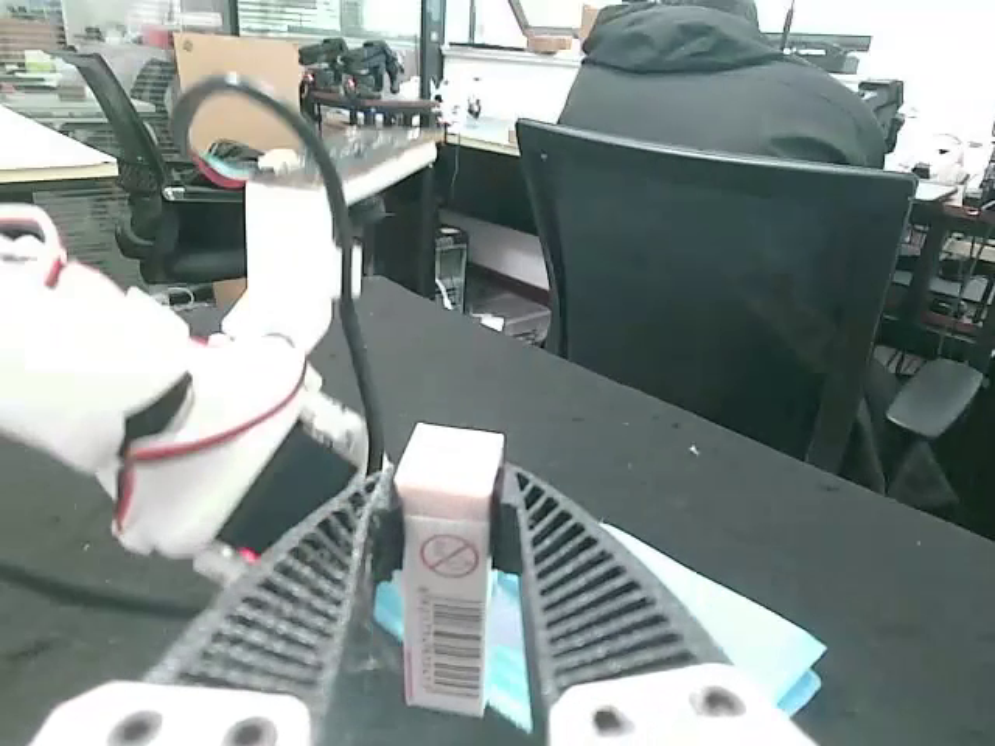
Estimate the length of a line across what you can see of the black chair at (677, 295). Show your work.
True span ≈ 35.2 cm
Endpoints: (551, 278), (877, 324)
Apparent span = sqrt((877 - 551)^2 + (324 - 278)^2) = 329 px
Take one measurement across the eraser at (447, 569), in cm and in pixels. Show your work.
True span ≈ 1.6 cm
Endpoints: (404, 566), (490, 573)
Apparent span = sqrt((490 - 404)^2 + (573 - 566)^2) = 86 px
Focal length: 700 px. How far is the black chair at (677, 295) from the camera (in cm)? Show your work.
Distance from the camera = focal length * true span / apparent span = 700 * 35.2 / 329 = 74.9 cm
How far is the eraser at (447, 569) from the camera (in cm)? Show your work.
Distance from the camera = focal length * true span / apparent span = 700 * 1.6 / 86 = 13.0 cm
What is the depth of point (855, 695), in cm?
30.7
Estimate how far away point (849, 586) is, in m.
0.367
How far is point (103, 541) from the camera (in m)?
0.348
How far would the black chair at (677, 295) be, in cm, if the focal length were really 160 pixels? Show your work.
Distance from the camera = focal length * true span / apparent span = 160 * 35.2 / 329 = 17.1 cm
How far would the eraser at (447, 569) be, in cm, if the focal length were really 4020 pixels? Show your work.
Distance from the camera = focal length * true span / apparent span = 4020 * 1.6 / 86 = 74.8 cm
